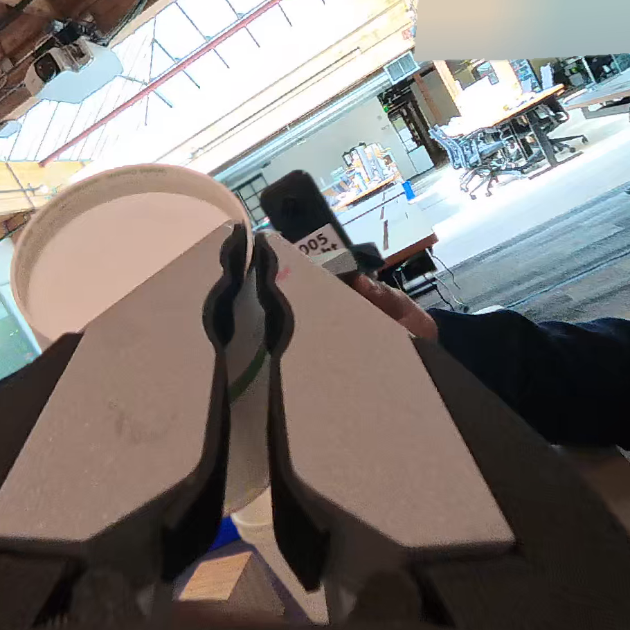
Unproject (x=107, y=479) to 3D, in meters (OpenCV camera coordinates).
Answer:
(-0.027, 0.021, 0.070)

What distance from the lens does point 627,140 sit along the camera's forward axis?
5243 mm

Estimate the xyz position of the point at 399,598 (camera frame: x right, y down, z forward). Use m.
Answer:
(0.008, 0.030, 0.062)

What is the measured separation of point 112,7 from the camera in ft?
13.20

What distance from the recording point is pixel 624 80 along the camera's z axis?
314.0 centimetres

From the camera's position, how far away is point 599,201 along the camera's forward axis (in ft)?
13.45

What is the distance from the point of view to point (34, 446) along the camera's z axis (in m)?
0.07

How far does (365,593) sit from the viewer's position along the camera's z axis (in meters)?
0.06

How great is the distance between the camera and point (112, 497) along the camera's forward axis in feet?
0.22

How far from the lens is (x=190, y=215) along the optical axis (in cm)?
14.8

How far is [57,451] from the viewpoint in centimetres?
7.2
